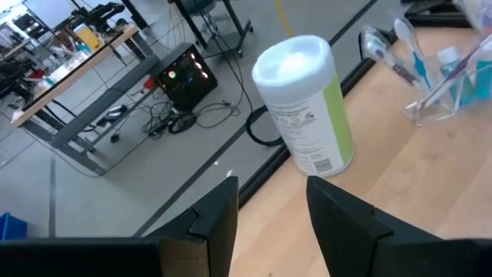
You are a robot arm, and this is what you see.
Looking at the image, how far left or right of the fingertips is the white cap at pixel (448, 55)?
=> Right 284 mm
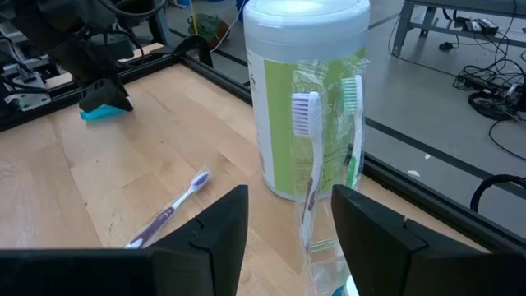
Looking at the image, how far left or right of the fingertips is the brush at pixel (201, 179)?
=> Left 93 mm
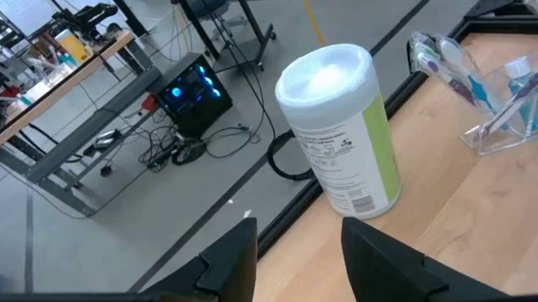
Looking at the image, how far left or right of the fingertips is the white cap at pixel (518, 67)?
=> Right 283 mm
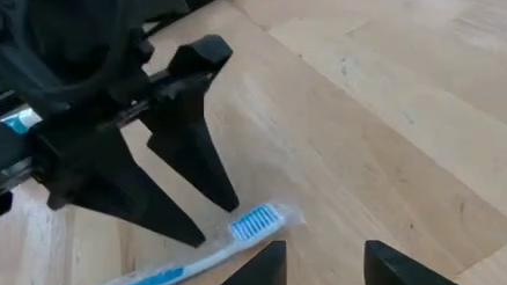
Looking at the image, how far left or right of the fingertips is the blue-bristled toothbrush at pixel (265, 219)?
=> Left 24 mm
